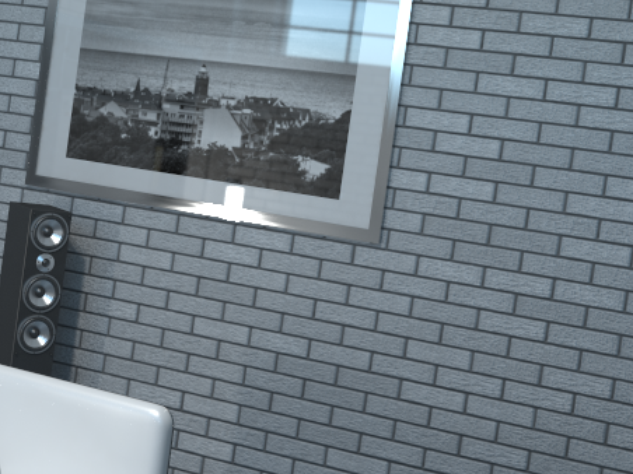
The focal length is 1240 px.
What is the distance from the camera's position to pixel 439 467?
4.26m

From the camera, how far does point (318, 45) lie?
438 centimetres

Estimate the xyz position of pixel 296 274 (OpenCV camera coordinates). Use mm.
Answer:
(-73, 134, 4450)

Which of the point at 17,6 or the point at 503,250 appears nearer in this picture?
the point at 503,250

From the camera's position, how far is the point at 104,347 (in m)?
4.76

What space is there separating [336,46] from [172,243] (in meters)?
0.97

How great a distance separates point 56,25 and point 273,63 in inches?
37.4

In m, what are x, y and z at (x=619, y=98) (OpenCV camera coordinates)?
(0.98, -0.45, 4.00)

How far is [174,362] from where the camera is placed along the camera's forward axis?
465cm

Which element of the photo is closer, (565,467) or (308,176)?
(565,467)

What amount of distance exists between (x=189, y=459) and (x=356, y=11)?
1748 millimetres

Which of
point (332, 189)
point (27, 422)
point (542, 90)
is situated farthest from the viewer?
point (332, 189)

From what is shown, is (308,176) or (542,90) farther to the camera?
(308,176)

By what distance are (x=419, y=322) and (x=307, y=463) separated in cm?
66

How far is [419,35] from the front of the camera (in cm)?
426

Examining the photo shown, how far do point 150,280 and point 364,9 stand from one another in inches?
51.1

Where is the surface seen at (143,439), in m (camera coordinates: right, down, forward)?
(-0.46, 0.54, 3.36)

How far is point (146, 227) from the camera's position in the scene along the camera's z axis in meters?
4.68

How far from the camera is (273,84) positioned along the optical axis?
14.6 feet

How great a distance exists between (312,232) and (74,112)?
110 centimetres

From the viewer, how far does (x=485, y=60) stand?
13.7 feet

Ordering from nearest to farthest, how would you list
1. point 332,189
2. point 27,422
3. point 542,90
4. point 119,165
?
point 27,422, point 542,90, point 332,189, point 119,165

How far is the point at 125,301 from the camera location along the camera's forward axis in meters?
4.72
